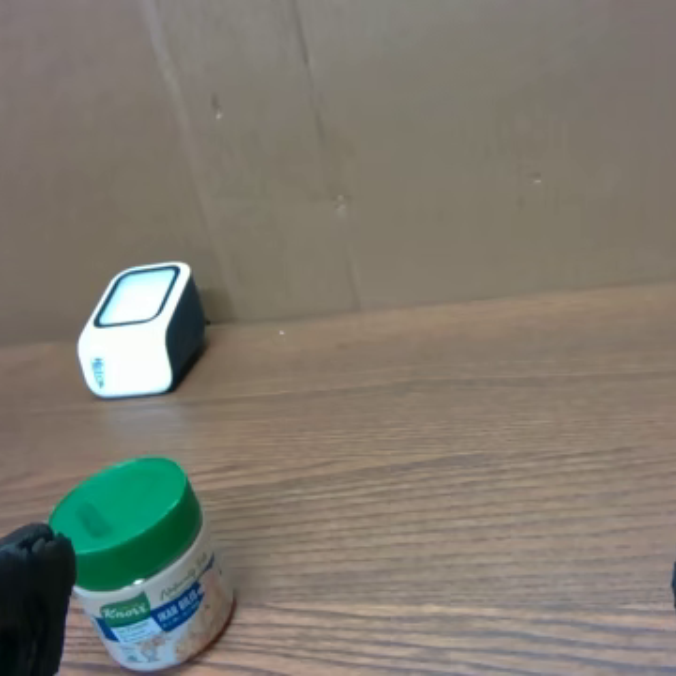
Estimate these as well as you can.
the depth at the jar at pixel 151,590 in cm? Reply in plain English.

It's about 27.4 centimeters away.

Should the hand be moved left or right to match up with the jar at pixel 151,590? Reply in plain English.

The jar at pixel 151,590? left.

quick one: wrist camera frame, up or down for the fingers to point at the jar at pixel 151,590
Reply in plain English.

Direction: down.

